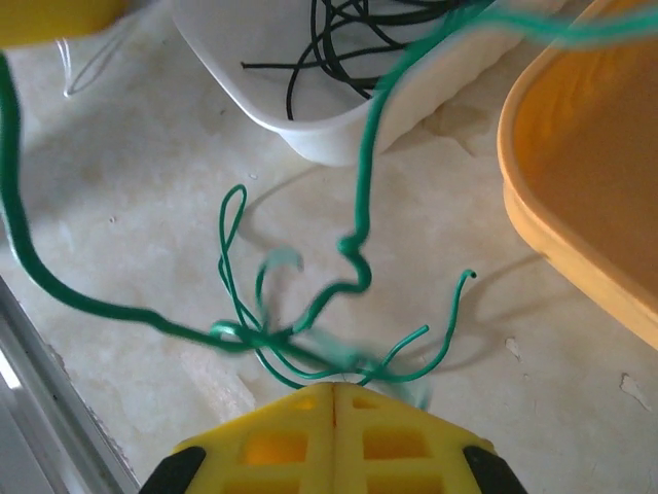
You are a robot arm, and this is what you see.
The side-to-side move that centers the gripper on the white tray near (x=227, y=33) is 7.0 cm to the left.
The alignment correction needed for the orange plastic tray near (x=579, y=128) in the gripper's own frame is 13.4 cm to the right and 3.9 cm up.
For the fingers to point right at the white tray near (x=227, y=33), the wrist-cam view says move up.
The gripper's remaining advance to be level with the orange plastic tray near (x=579, y=128) is 15.2 cm.
